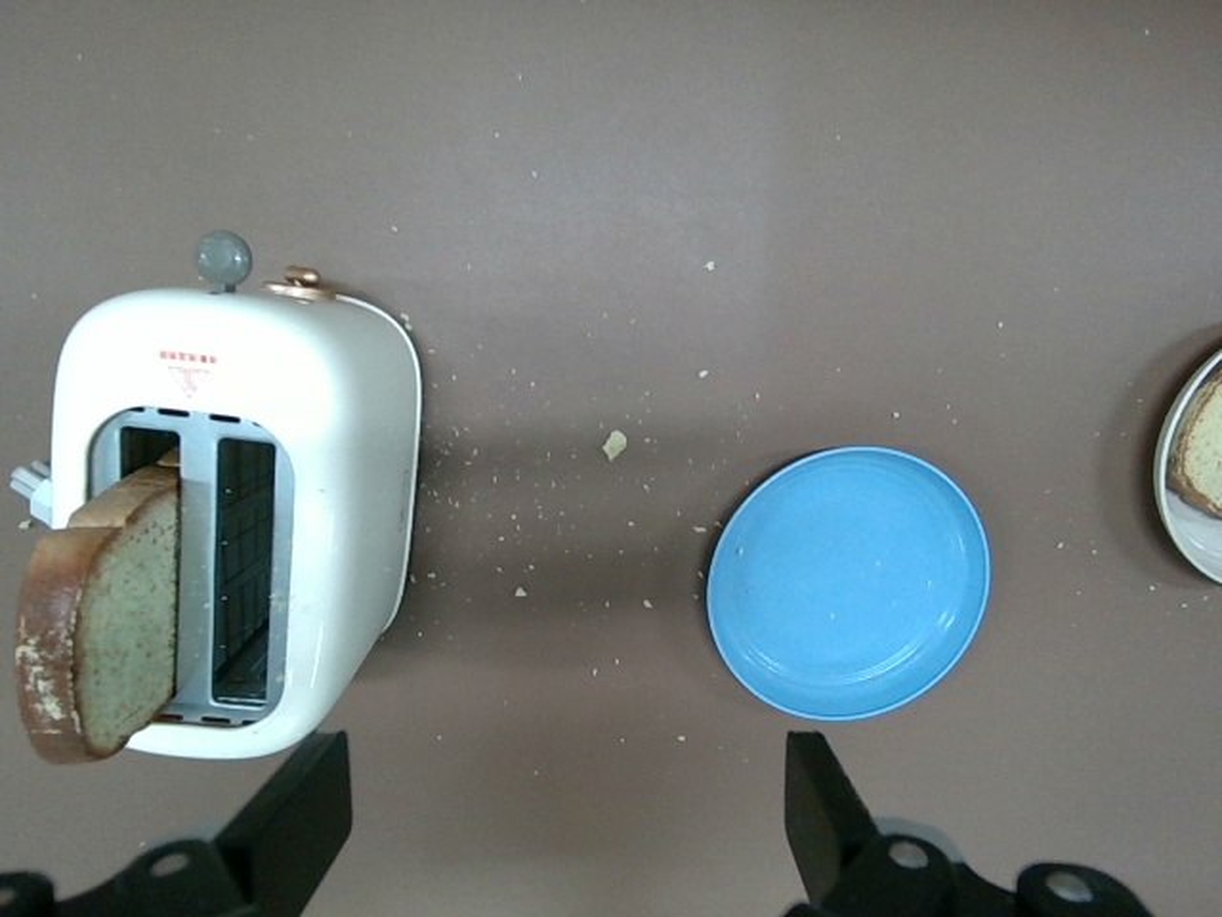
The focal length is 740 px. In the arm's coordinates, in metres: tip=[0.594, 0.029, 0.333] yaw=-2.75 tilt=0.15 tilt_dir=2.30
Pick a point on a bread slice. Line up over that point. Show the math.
Bread slice: at (107, 623)
Spot straight below the gripper: (575, 445)
Error right in the image: about -0.181 m
Error up in the image: about -0.022 m
Image right, in the arm's axes = (cos(yaw), sin(yaw)) = (cos(-2.75), sin(-2.75)) = (-0.924, -0.382)
Image up, in the arm's axes = (-sin(yaw), cos(yaw)) = (0.382, -0.924)
Move = error right * image right + error up * image up = -0.181 * (-0.924, -0.382) + (-0.022) * (0.382, -0.924) = (0.159, 0.089) m
New position = tip + move = (0.594, 0.029) + (0.159, 0.089) = (0.753, 0.118) m
Distance to move = sqrt(0.159^2 + 0.089^2) = 0.182 m
Already lined up (within 0.02 m)? 0.182 >= 0.02, so no
